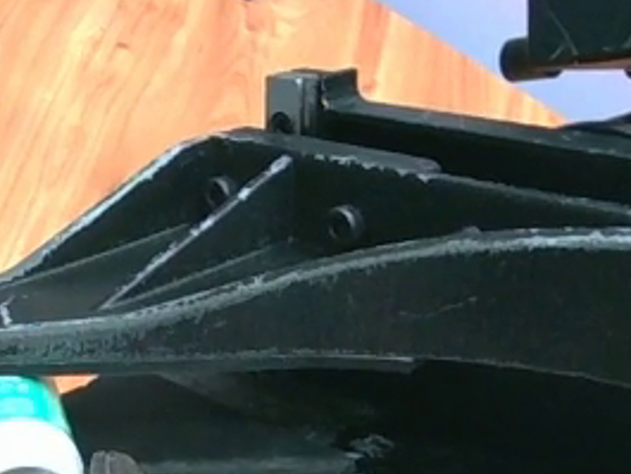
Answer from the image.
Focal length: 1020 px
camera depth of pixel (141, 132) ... 587mm.
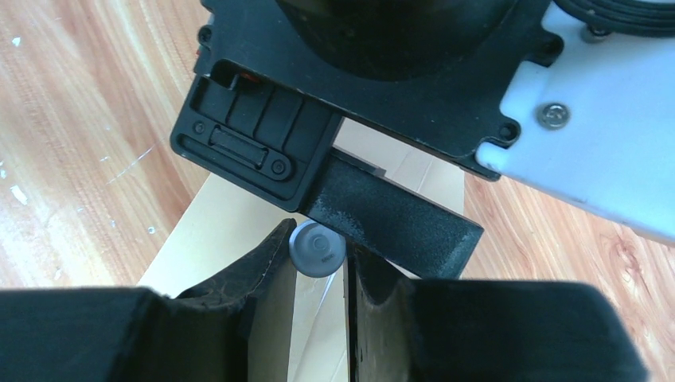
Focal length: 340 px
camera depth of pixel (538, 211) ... 252mm.
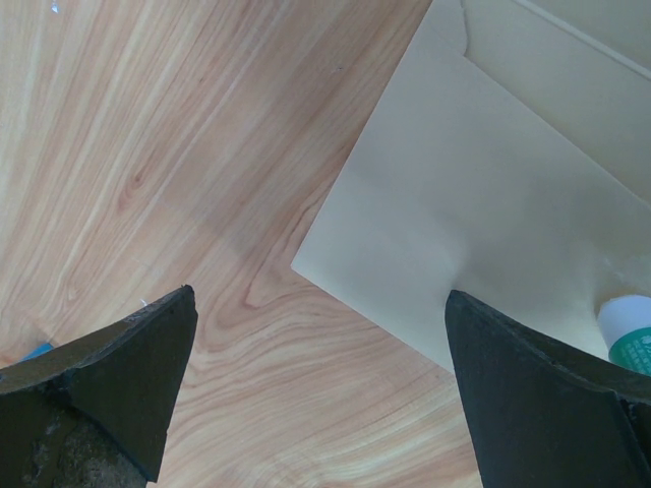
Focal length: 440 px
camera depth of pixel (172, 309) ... 123mm.
